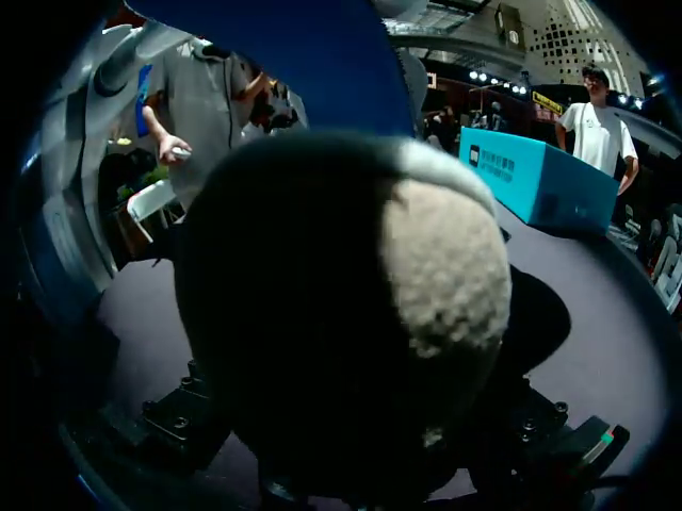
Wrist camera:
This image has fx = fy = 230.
(1) If I'm looking through this camera, how far away is the spot at pixel <461, 84>?
Solution: 437.6 centimetres
(2) Which one is more distant from the lens: the spot at pixel <174, 256> or the spot at pixel <472, 138>?
Solution: the spot at pixel <472, 138>
(3) the spot at pixel <512, 331> or the spot at pixel <526, 229> nearer to camera
Solution: the spot at pixel <512, 331>
(4) The spot at pixel <460, 111> is how far from the camera?
Solution: 477.0 centimetres
(5) What's the 3D distance the spot at pixel <461, 84> to the spot at pixel <512, 331>?
Solution: 725.6 centimetres
(6) Checking: how far is the spot at pixel <521, 201> from my camera right now?
Solution: 29.8 centimetres
